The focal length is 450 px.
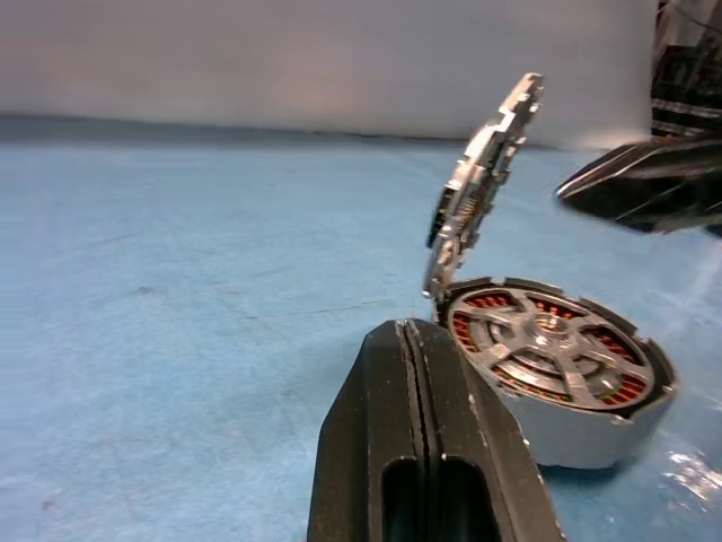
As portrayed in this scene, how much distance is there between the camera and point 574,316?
19.7cm

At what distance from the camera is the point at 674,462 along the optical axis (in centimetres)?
17.0

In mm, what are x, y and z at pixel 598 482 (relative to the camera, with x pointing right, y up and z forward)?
(85, -73, 155)

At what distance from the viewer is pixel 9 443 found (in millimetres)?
132

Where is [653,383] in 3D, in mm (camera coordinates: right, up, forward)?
(108, -38, 159)

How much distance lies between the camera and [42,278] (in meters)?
0.214

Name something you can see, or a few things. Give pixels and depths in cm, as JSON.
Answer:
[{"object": "shiny silver spoked rotor", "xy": [548, 347], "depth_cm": 16.8}, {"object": "low round silver-grey motor housing", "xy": [570, 422], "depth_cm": 14.0}]

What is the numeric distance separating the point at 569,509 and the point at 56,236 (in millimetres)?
289

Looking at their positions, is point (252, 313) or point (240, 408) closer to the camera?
point (240, 408)

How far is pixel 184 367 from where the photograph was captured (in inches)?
6.86

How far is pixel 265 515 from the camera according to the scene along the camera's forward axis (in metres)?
0.125

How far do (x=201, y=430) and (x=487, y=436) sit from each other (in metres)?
0.114

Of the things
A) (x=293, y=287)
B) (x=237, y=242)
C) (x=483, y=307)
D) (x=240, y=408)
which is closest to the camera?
(x=240, y=408)

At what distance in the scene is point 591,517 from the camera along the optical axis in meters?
0.141

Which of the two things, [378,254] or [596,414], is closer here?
[596,414]

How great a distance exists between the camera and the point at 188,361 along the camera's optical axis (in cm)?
17.8

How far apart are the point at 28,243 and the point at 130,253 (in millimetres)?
56

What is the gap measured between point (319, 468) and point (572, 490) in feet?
0.412
